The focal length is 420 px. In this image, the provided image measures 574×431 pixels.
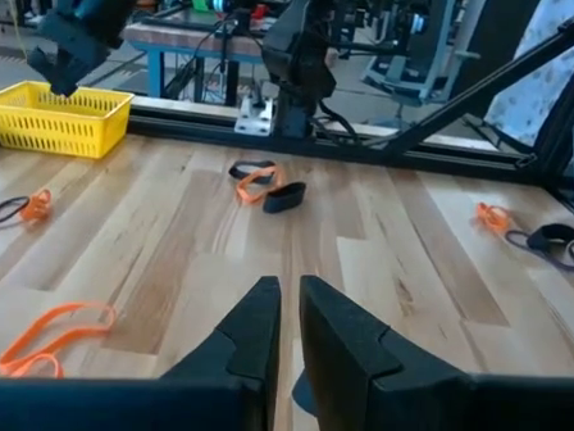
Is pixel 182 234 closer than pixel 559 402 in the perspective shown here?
No

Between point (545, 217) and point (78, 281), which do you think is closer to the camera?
point (78, 281)

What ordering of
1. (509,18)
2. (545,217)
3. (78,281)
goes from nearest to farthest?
(78,281) → (545,217) → (509,18)

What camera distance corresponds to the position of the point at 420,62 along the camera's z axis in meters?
2.811

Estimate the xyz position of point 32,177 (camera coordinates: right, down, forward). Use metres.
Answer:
(-0.277, -0.041, 0.431)

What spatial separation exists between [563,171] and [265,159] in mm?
411

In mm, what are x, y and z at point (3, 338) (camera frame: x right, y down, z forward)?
(-183, 79, 251)

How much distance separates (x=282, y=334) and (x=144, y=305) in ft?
0.338

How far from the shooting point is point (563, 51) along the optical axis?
53.3 cm

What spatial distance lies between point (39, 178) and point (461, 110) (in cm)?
52.5

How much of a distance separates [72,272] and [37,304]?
0.040 metres

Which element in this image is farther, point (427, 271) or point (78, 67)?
point (78, 67)

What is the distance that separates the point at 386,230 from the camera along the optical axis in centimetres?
44.4

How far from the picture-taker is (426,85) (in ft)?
9.339

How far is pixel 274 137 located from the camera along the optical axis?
58.4 cm

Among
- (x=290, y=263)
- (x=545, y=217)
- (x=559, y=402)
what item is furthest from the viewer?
(x=545, y=217)

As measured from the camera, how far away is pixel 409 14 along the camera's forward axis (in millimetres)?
1483

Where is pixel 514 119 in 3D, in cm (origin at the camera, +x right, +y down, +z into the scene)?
(175.3, -73.7, 335.4)

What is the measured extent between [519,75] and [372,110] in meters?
2.848

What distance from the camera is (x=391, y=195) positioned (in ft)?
1.713

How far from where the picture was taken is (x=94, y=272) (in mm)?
318

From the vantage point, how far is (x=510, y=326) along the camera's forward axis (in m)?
0.340

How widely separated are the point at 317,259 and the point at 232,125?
1.059 ft
